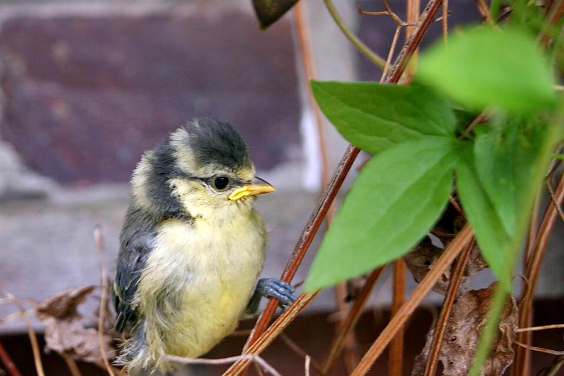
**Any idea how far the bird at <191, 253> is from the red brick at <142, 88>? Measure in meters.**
Around 0.100 m.

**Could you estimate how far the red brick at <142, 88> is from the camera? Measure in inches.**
Around 13.9 in.

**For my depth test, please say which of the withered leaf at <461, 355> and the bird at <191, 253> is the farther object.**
The bird.

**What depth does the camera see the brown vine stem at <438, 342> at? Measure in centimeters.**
Around 22.0 cm.

